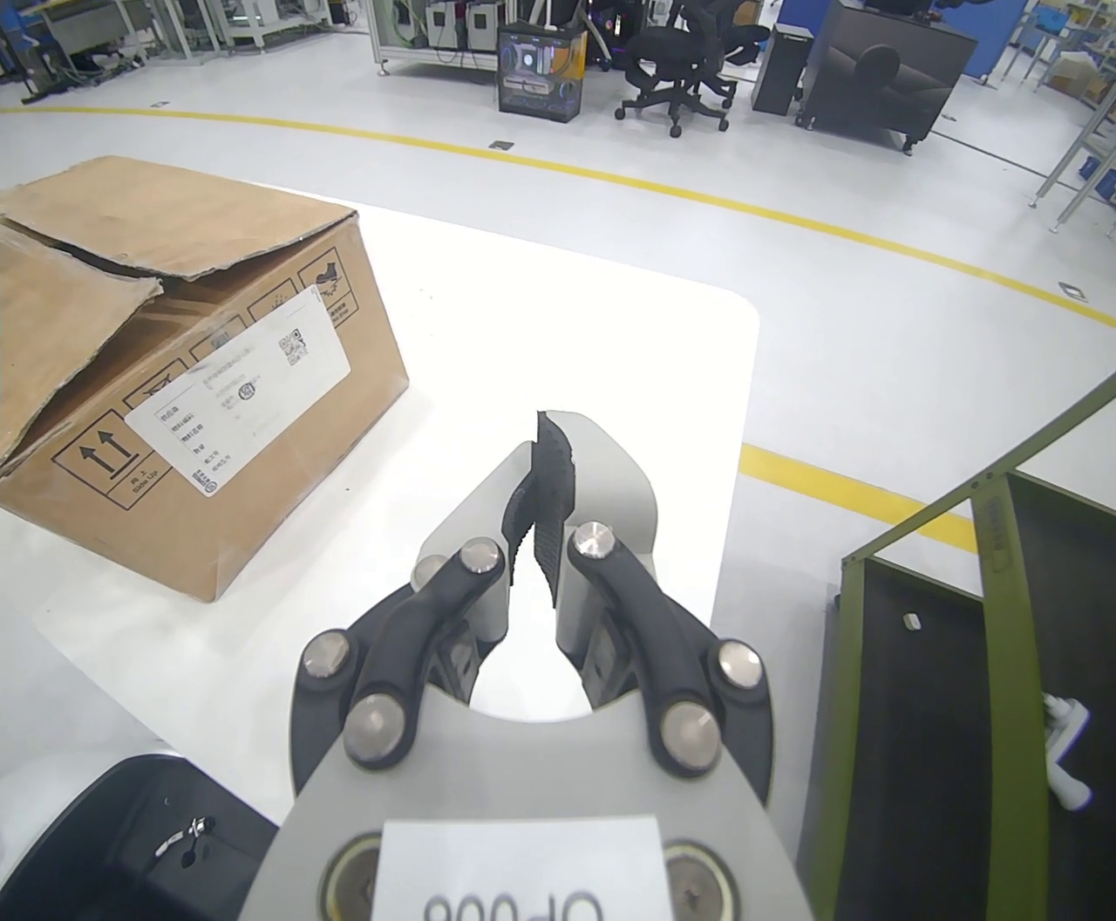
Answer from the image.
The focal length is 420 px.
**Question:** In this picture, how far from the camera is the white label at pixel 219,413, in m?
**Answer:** Somewhere near 0.245 m.

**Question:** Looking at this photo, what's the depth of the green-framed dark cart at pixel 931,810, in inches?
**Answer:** I'd say 23.4 in.

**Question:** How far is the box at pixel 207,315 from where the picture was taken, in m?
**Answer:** Looks like 0.219 m.

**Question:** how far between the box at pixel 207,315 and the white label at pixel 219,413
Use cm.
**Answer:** I'd say 5.8 cm.

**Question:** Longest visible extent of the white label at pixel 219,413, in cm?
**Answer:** 12.8 cm, roughly.

